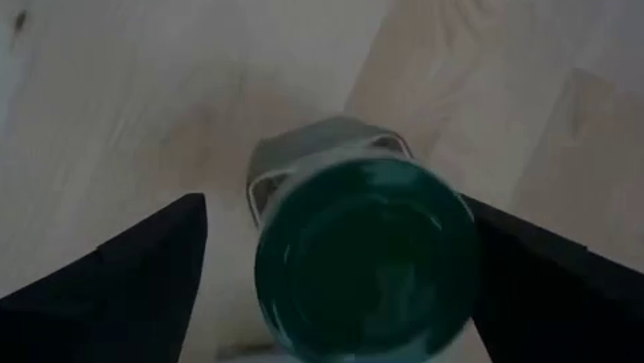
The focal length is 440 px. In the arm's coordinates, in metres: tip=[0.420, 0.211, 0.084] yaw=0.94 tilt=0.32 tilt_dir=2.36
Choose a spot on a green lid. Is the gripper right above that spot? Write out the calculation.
Green lid: pixel (367, 260)
Going straight down, the gripper lands at: (324, 207)
Gap right in the image ~ 0.004 m
Gap up in the image ~ -0.003 m
Image right, in the arm's axes = (cos(yaw), sin(yaw)) = (cos(0.94), sin(0.94)) = (0.590, 0.808)
Image up, in the arm's axes = (-sin(yaw), cos(yaw)) = (-0.808, 0.590)
Move = gap right * image right + gap up * image up = 0.004 * (0.590, 0.808) + (-0.003) * (-0.808, 0.590) = (0.005, 0.001) m
Goal = tip + move = (0.420, 0.211) + (0.005, 0.001) = (0.425, 0.212) m
Length of the move = sqrt(0.005**2 + 0.001**2) = 0.005 m
Lined up (within 0.02 m)? 0.005 < 0.02, so yes
